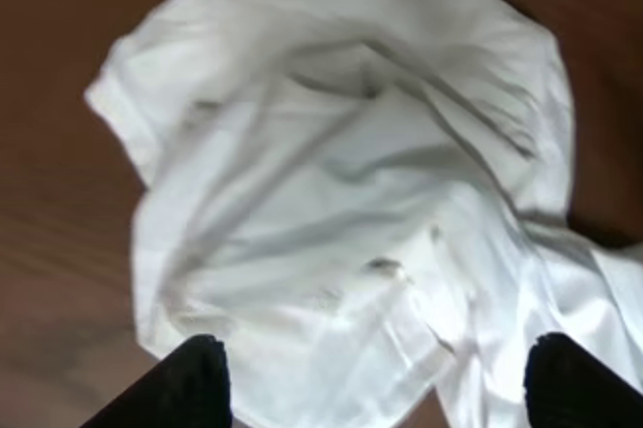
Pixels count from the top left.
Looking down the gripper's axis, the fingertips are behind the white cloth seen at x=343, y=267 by 13 cm.
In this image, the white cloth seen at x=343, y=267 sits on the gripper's left.
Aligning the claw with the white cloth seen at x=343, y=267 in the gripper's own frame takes 1 cm left and 8 cm down.
